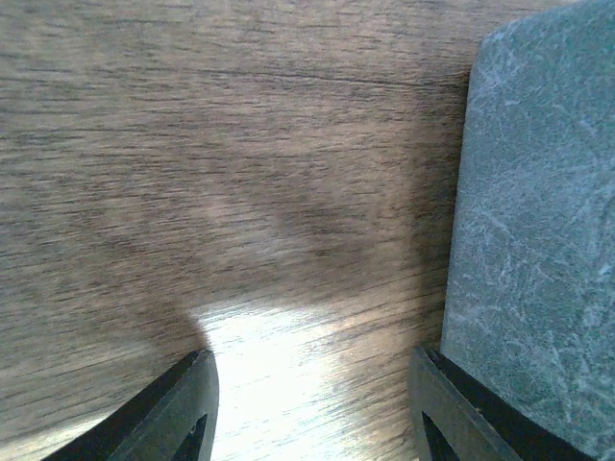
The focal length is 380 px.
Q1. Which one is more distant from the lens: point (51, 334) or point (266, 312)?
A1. point (266, 312)

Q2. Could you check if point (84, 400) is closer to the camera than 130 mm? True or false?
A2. true

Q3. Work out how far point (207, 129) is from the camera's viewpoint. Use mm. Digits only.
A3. 82

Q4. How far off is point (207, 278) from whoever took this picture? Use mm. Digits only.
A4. 91

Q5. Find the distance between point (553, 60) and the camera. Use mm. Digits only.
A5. 69

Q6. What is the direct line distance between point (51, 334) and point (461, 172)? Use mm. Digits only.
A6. 103

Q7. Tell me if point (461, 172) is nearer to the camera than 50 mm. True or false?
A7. false

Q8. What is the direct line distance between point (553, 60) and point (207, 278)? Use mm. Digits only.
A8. 85

